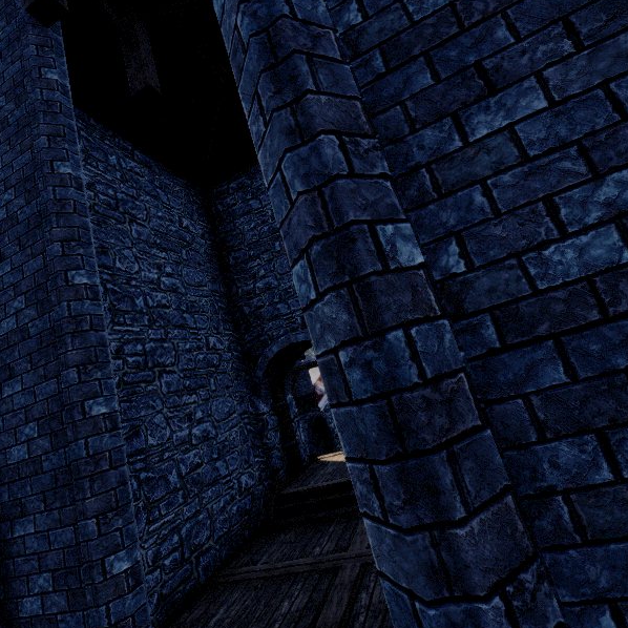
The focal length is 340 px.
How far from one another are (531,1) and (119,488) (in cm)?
485

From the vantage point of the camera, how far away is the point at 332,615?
14.2ft

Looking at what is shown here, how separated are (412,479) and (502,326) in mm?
802

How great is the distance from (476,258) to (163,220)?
878 cm

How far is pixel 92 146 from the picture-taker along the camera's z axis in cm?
725

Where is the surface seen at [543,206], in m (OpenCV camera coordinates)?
(0.98, -0.46, 1.42)

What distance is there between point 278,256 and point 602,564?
370 inches

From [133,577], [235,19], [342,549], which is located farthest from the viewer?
[342,549]

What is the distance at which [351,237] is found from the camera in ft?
3.69

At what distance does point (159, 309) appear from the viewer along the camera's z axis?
24.5 ft

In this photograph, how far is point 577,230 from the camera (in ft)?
4.48

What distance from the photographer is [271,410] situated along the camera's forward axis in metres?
10.0

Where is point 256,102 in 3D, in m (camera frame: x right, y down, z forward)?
(-0.24, -0.90, 1.40)

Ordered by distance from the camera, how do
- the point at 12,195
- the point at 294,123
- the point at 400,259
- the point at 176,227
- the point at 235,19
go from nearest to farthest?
the point at 400,259 < the point at 294,123 < the point at 235,19 < the point at 12,195 < the point at 176,227

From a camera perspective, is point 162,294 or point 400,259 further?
point 162,294

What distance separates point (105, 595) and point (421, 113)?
15.2 feet

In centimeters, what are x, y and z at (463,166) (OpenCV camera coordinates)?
(70, -69, 154)

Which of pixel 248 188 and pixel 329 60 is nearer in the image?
pixel 329 60

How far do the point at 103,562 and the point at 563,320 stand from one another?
4.26 meters

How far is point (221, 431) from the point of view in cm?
801

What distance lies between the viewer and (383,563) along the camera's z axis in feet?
3.64

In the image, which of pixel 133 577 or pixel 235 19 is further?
pixel 133 577

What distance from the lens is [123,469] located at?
142 inches
